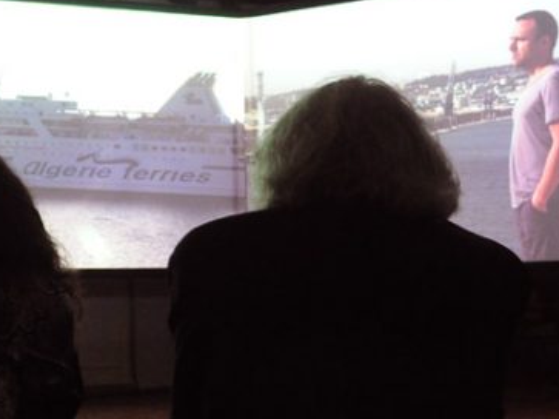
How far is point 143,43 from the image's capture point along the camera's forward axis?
6352 millimetres

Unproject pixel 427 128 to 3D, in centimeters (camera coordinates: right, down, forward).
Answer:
(22, -12, 188)

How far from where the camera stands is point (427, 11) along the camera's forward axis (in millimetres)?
6223

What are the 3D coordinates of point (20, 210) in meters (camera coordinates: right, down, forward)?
(-0.39, 0.00, 1.87)

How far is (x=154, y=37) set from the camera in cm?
639

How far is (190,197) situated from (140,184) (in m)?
0.29

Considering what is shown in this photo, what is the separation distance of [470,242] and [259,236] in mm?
286

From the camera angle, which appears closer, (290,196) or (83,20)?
(290,196)

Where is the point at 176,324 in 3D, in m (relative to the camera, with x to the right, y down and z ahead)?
(-0.14, 0.16, 1.74)

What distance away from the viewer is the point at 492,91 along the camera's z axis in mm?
6024

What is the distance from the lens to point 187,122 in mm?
6454

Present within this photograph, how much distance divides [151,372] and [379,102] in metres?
5.08

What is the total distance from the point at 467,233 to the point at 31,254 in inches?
25.6

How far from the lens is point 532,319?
262 inches

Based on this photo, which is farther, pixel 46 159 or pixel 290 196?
pixel 46 159

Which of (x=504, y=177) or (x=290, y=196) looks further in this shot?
(x=504, y=177)

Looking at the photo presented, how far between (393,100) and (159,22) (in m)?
4.69

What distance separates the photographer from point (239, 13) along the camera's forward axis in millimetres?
6670

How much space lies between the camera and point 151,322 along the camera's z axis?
6749 mm

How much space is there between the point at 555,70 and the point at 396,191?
4280 mm

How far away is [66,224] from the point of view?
20.0ft
